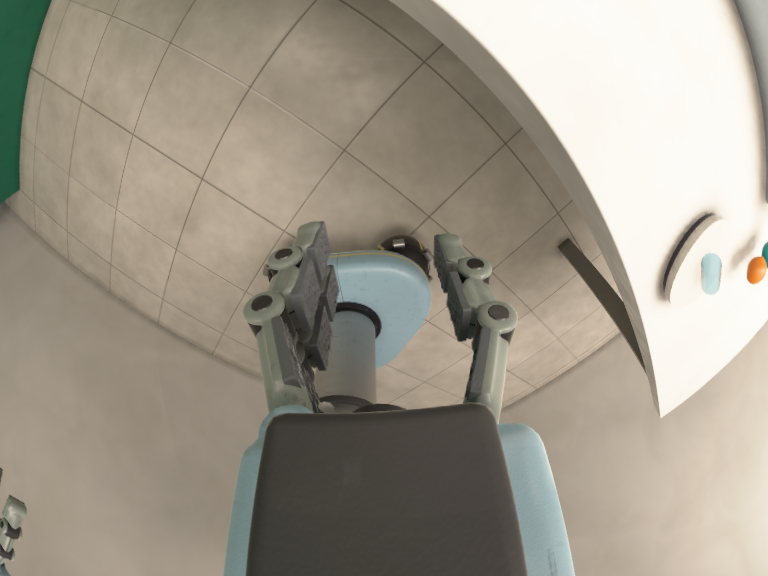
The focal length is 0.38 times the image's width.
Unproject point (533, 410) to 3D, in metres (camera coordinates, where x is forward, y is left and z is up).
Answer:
(1.675, -1.002, -0.821)

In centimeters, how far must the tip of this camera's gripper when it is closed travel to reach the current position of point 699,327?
46.0

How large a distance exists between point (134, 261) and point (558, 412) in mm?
2473

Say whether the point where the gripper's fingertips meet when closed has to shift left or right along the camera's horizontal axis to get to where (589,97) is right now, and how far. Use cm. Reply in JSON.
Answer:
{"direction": "right", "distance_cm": 10.4}

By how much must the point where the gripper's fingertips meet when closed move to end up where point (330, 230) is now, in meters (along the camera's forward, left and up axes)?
(0.821, 0.180, 0.181)

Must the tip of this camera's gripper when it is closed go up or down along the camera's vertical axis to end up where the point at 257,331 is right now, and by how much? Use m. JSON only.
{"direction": "down", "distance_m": 0.027}

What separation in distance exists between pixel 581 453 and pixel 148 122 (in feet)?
8.318

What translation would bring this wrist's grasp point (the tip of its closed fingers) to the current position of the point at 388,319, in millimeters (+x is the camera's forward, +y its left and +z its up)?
(728, -14, -107)

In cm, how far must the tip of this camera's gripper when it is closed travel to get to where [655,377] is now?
48.6

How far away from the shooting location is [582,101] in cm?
10.2

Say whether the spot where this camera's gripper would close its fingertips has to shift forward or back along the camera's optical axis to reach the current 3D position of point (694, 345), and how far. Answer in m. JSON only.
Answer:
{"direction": "forward", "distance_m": 0.123}

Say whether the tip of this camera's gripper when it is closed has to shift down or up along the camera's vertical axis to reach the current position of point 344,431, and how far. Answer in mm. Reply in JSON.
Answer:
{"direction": "down", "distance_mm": 31}

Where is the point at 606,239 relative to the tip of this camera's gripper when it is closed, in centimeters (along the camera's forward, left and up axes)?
(2.6, -16.4, 2.3)

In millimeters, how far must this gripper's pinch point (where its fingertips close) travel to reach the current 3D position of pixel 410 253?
724

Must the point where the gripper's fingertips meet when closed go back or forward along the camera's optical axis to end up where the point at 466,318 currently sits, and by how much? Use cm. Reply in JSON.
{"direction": "back", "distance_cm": 4.1}

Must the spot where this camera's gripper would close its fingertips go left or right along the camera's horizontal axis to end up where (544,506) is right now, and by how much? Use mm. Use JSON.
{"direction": "right", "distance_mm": 29}

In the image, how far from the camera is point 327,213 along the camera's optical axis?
92.5 centimetres

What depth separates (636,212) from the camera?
0.140 metres

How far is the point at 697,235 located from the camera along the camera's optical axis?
0.133m

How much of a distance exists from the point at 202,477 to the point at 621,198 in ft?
5.075
